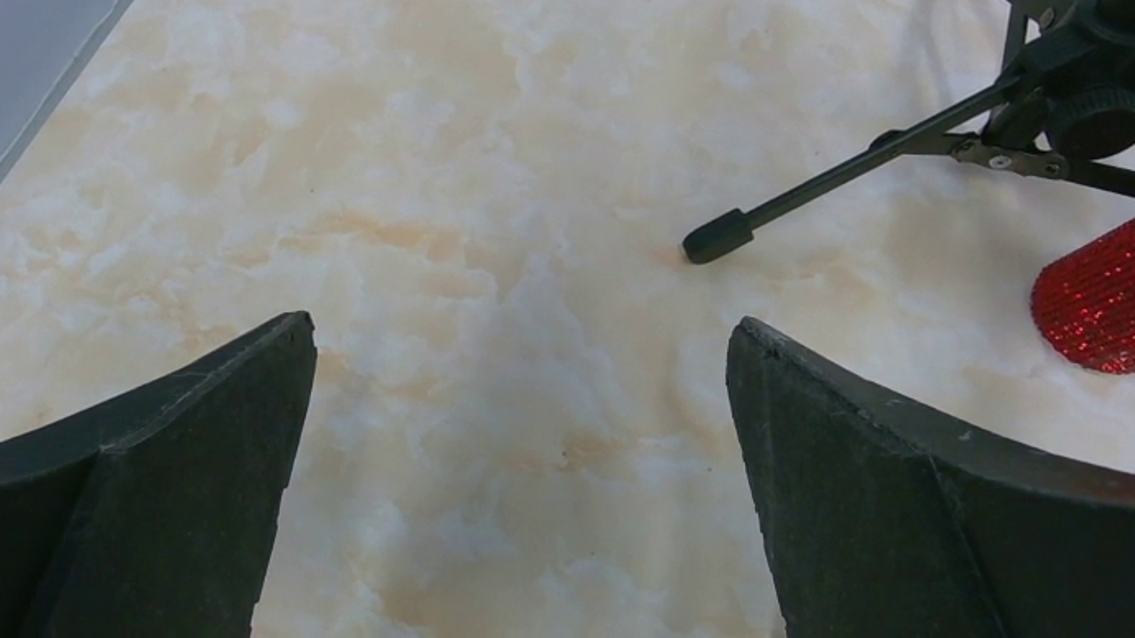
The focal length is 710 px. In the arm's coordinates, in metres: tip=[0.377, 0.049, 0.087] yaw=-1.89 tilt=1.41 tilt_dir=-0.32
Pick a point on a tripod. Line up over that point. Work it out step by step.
Tripod: at (1088, 112)
Going straight down, the gripper lands at: (516, 435)
Gap right in the image ≈ 0.156 m
Gap up in the image ≈ 0.069 m
Image right, in the arm's axes = (cos(yaw), sin(yaw)) = (cos(-1.89), sin(-1.89)) = (-0.314, -0.949)
Image up, in the arm's axes = (-sin(yaw), cos(yaw)) = (0.949, -0.314)
Move = gap right × image right + gap up × image up = 0.156 × (-0.314, -0.949) + 0.069 × (0.949, -0.314) = (0.016, -0.170) m
Goal = tip + move = (0.377, 0.049) + (0.016, -0.170) = (0.393, -0.121) m
Distance to move = √(0.016² + (-0.170)²) = 0.171 m
Lined up already (within 0.02 m)? 0.171 ≥ 0.02, so no
